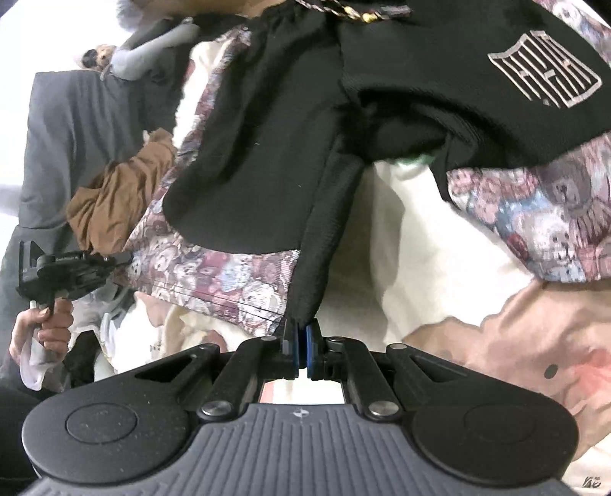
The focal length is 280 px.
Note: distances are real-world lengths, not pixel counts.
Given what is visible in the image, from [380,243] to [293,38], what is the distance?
28.3 cm

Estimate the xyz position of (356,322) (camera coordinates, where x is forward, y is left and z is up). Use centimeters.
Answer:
(22.1, -4.2, -5.0)

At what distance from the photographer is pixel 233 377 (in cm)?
7.0

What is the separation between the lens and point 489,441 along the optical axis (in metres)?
0.039

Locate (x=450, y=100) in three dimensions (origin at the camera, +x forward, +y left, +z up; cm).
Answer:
(14.1, -9.2, 10.0)

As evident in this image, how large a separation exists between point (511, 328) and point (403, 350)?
0.116 metres

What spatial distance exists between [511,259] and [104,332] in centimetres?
91.8

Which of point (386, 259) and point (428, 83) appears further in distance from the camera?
point (386, 259)

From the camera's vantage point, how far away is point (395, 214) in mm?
213

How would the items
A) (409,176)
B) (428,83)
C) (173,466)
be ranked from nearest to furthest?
(173,466), (428,83), (409,176)

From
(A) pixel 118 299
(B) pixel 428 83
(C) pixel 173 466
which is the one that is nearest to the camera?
(C) pixel 173 466

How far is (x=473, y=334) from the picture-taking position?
16.2cm

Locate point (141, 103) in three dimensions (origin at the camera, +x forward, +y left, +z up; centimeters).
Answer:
(59.8, 44.0, 42.7)

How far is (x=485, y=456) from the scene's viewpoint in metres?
0.036

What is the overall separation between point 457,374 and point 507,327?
11.6cm

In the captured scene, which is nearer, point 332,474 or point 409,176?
point 332,474

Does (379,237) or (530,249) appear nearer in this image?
(530,249)

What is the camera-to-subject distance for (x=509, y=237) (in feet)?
0.436

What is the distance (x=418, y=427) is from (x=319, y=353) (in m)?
0.054

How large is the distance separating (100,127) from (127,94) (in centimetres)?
12.2

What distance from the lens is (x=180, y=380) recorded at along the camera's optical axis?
0.212 feet

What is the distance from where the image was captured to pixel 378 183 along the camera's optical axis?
0.739 feet

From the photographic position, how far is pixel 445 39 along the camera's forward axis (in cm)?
18.2
